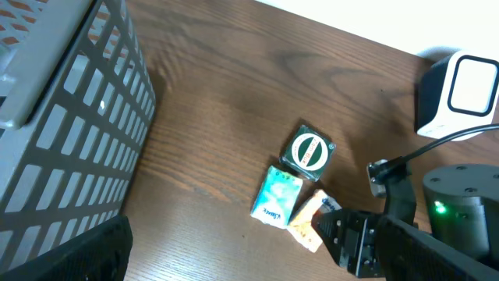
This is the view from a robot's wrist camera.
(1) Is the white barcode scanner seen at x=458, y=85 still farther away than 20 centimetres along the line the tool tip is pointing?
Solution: Yes
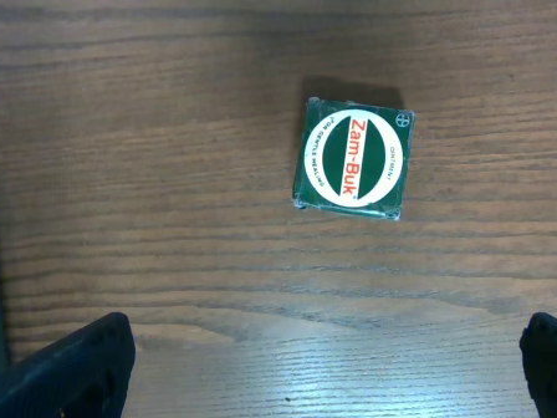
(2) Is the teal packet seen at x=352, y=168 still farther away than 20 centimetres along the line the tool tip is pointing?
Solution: No
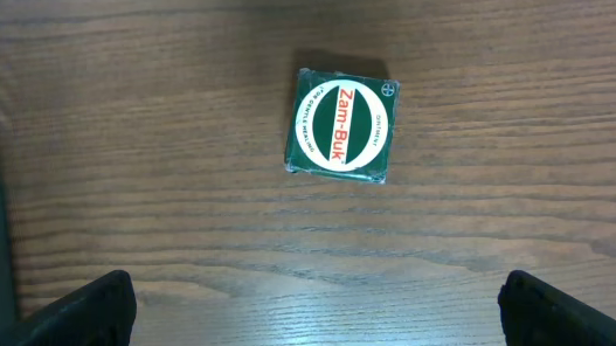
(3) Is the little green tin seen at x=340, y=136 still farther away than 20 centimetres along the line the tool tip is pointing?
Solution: No
